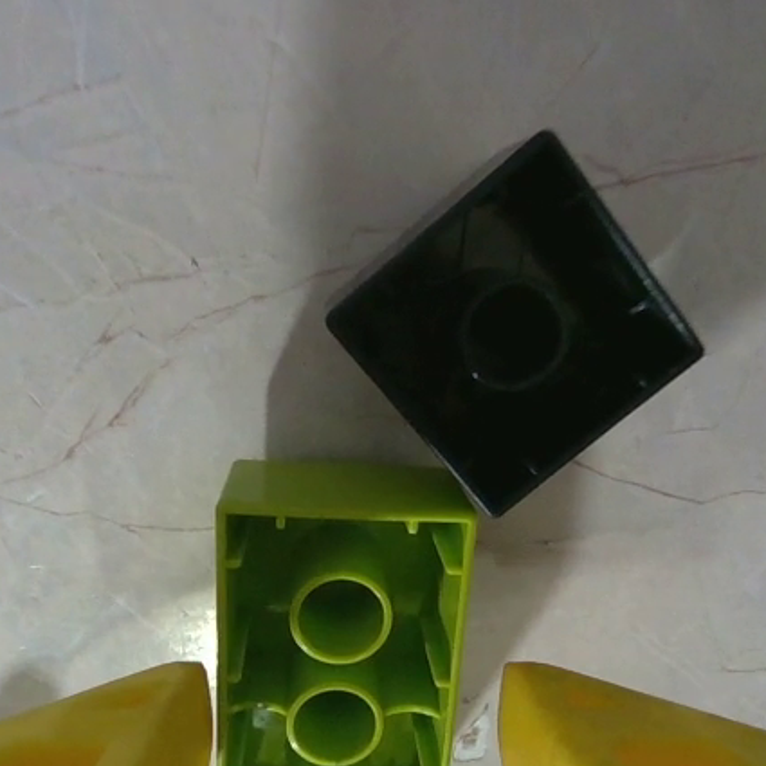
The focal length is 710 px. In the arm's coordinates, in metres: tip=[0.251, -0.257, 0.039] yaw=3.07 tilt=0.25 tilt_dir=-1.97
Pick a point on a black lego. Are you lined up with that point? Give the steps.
Black lego: at (512, 332)
Going straight down, the gripper lands at: (353, 698)
Gap right in the image ≈ 0.019 m
Gap up in the image ≈ 0.047 m
Image right, in the arm's axes = (cos(yaw), sin(yaw)) = (cos(3.07), sin(3.07)) = (-0.997, 0.072)
Image up, in the arm's axes = (-sin(yaw), cos(yaw)) = (-0.072, -0.997)
Move = gap right * image right + gap up * image up = 0.019 * (-0.997, 0.072) + 0.047 * (-0.072, -0.997) = (-0.022, -0.045) m
Goal = tip + move = (0.251, -0.257) + (-0.022, -0.045) = (0.229, -0.302) m
Length of the move = sqrt((-0.022)^2 + (-0.045)^2) = 0.050 m
Lined up (within 0.02 m)? 0.050 >= 0.02, so no
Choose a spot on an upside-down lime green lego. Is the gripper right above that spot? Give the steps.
Upside-down lime green lego: at (339, 683)
Going straight down, the gripper lands at: (353, 698)
Gap right in the image ≈ -0.001 m
Gap up in the image ≈ 0.002 m
Image right, in the arm's axes = (cos(yaw), sin(yaw)) = (cos(3.07), sin(3.07)) = (-0.997, 0.072)
Image up, in the arm's axes = (-sin(yaw), cos(yaw)) = (-0.072, -0.997)
Move = gap right * image right + gap up * image up = -0.001 * (-0.997, 0.072) + 0.002 * (-0.072, -0.997) = (0.001, -0.002) m
Goal = tip + move = (0.251, -0.257) + (0.001, -0.002) = (0.252, -0.259) m
Length of the move = sqrt(0.001^2 + (-0.002)^2) = 0.002 m
Lined up (within 0.02 m)? 0.002 < 0.02, so yes
